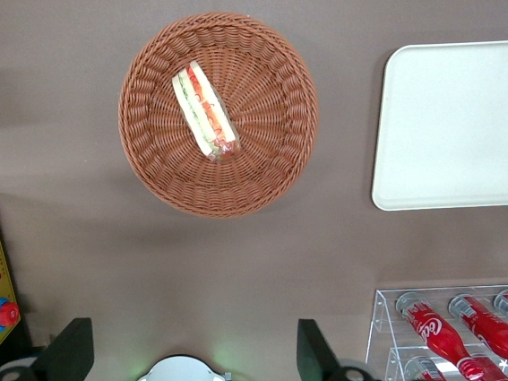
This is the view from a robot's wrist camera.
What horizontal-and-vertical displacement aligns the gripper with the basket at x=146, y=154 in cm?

10.7 to the left, 7.8 up

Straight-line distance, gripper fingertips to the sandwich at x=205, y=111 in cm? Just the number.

35.6

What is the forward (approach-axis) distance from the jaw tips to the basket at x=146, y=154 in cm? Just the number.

40.3

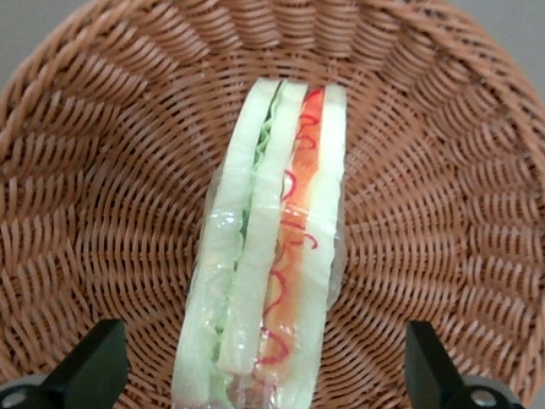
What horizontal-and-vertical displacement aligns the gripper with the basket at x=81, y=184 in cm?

10.7 to the left, 3.3 up

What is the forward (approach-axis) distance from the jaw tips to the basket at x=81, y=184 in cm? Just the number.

9.7

